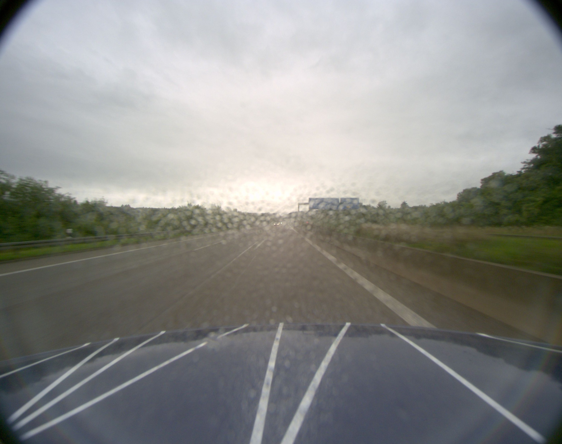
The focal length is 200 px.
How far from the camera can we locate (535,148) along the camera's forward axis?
42201 mm

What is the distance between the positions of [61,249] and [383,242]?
1930 centimetres

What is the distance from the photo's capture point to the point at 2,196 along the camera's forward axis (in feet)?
51.0

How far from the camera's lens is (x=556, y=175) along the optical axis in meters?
31.7

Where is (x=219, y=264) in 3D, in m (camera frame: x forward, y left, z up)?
(8.02, 2.54, -1.64)

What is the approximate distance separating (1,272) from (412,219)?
5979cm

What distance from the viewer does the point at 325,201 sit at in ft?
197

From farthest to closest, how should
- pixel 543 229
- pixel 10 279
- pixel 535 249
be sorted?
pixel 543 229
pixel 10 279
pixel 535 249

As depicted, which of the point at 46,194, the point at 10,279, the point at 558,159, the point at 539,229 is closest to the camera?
the point at 10,279

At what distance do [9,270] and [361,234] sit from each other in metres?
14.6

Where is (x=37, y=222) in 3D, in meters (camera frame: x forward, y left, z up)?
(14.59, 18.10, 0.13)

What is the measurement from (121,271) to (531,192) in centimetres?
4823

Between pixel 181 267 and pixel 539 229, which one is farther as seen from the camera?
pixel 539 229

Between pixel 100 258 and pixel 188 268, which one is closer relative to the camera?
pixel 188 268

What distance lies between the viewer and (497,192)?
104 ft

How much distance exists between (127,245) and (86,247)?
2.27 meters

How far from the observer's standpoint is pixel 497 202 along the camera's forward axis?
99.1 ft

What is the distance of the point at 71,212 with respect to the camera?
17.0m

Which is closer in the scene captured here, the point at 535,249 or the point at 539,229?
the point at 535,249

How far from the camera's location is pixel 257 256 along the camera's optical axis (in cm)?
971

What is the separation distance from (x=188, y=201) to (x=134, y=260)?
3395 centimetres

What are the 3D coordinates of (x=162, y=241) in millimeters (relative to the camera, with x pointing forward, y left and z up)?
(18911, 11462, -1674)

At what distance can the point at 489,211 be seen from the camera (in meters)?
30.1
